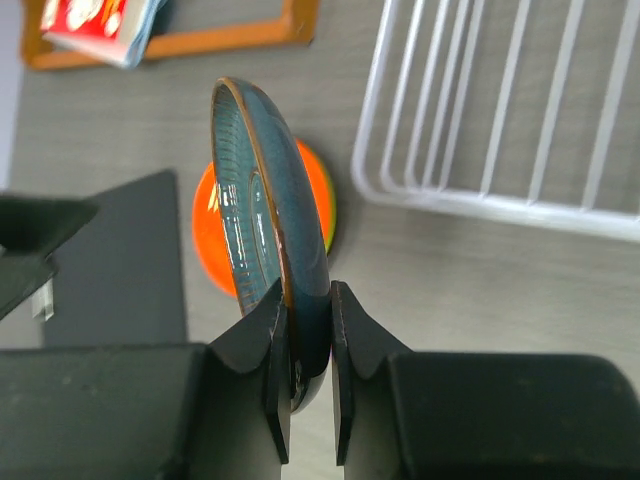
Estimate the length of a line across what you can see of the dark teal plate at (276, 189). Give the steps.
True size ≈ 10.6 cm
Edges: (242, 81), (306, 402)
Apparent size = √((306 − 242)² + (402 − 81)²) = 327 px
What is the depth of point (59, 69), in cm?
58.9
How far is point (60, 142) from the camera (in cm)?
57.9
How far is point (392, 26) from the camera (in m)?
0.33
